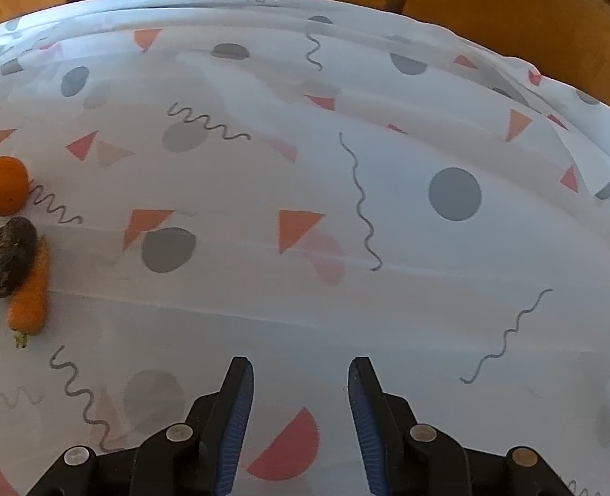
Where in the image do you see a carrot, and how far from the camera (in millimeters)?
(32,296), 135 millimeters

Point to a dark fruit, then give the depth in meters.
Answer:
(9, 257), 0.125 meters

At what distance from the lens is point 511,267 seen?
0.580 feet

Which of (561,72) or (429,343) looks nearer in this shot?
(429,343)

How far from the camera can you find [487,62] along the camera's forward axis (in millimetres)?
278

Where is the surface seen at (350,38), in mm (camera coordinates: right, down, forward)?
(42, -193, 277)

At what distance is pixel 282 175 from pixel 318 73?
0.093m

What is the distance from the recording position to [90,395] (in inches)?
5.15

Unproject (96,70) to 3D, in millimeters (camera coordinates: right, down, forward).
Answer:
(-173, -153, 227)

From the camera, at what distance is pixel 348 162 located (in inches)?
7.93

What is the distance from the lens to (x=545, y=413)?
15.0 cm

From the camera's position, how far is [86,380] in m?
0.134

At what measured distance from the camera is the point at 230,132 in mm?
218

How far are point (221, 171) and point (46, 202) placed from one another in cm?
11.9

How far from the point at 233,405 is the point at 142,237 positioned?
0.121 m

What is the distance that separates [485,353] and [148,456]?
16.7cm

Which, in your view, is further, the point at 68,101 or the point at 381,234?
the point at 68,101

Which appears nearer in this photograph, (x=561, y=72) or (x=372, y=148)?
(x=372, y=148)

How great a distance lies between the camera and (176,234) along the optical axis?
17.6 cm
